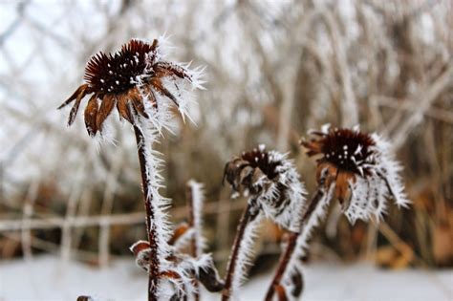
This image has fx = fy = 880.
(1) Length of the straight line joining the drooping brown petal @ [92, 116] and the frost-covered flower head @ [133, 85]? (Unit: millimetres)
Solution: around 20 mm
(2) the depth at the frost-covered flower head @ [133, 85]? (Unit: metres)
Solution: around 0.345 m
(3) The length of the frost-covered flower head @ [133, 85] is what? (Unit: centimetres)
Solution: around 5.8 cm
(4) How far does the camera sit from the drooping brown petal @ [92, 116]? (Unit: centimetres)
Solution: around 34.6 cm
